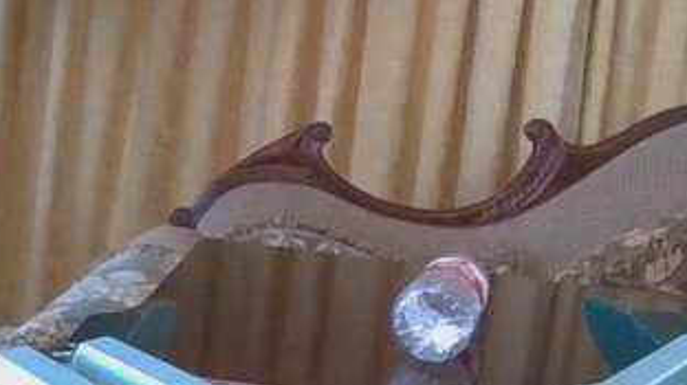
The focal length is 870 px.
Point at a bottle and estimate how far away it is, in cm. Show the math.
Pixel: (439, 306)
Edges: (413, 282), (473, 337)
Size in pixels = √((473 - 413)² + (337 - 282)²) = 81 px
Real size ≈ 6.2 cm
Distance = focal length · real size / size in pixels = 870 · 6.2 / 81 = 66.6 cm
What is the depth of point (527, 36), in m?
2.696
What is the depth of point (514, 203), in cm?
219.7
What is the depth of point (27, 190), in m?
2.725
